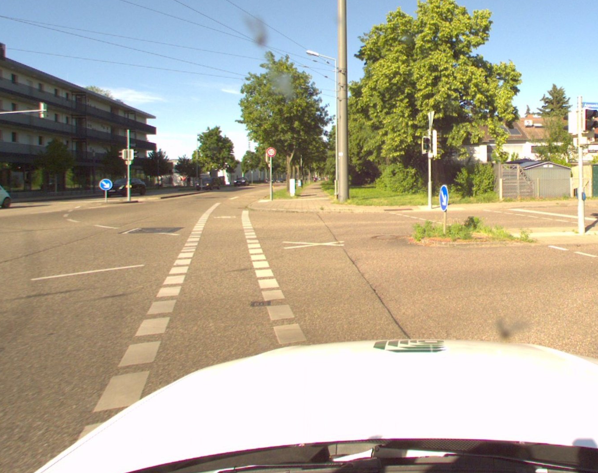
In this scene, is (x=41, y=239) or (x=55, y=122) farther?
(x=55, y=122)

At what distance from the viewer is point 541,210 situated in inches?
597

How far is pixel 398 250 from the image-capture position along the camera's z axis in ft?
28.1

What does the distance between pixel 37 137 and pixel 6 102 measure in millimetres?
5844

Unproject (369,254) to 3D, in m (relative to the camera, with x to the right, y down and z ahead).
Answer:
(1.42, 0.35, 8.43)

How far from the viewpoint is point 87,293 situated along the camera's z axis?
650 centimetres

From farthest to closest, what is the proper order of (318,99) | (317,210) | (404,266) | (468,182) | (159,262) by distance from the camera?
(318,99)
(468,182)
(317,210)
(159,262)
(404,266)

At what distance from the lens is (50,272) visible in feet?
26.3

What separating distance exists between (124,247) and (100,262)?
6.06 feet

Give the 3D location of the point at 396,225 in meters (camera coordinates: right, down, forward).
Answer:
(2.96, -0.31, 12.75)

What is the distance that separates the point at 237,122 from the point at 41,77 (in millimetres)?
25333

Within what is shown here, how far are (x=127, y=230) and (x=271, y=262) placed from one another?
22.0 ft

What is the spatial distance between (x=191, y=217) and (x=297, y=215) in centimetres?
382

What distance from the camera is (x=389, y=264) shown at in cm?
730

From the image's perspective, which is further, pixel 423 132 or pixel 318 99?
pixel 318 99

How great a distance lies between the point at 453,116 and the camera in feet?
65.6

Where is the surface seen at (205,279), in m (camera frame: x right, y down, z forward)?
(-1.28, 0.59, 7.07)

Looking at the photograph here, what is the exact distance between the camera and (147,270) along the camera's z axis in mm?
7832

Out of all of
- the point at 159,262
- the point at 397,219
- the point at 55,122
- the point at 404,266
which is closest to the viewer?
the point at 404,266

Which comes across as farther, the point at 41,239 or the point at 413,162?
the point at 413,162

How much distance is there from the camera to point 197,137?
72.2 metres

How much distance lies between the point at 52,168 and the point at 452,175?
121 ft

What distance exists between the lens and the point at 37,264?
341 inches
